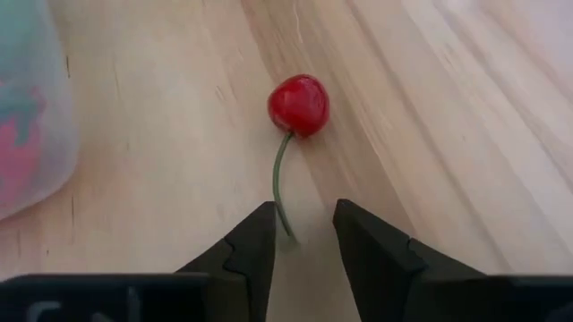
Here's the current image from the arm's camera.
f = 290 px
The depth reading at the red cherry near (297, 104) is 9.6 cm.
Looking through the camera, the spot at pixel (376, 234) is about 7.8 cm away.
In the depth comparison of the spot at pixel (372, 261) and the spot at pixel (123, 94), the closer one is the spot at pixel (372, 261).
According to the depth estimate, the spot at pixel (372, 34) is 11.4 cm from the camera.
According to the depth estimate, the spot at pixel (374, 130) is 10.3 cm from the camera.
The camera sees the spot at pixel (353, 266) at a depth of 9.2 cm.
